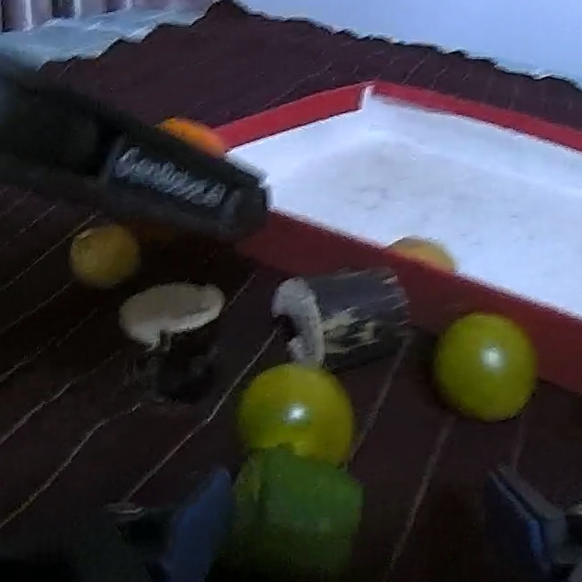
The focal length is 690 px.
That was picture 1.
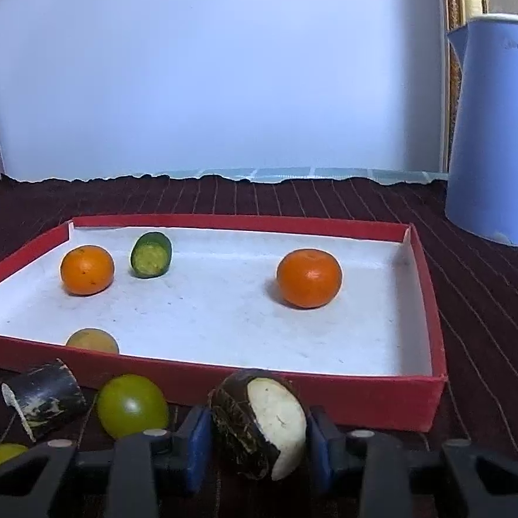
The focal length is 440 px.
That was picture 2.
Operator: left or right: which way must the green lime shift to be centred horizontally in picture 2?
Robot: Right
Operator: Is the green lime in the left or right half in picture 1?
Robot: Right
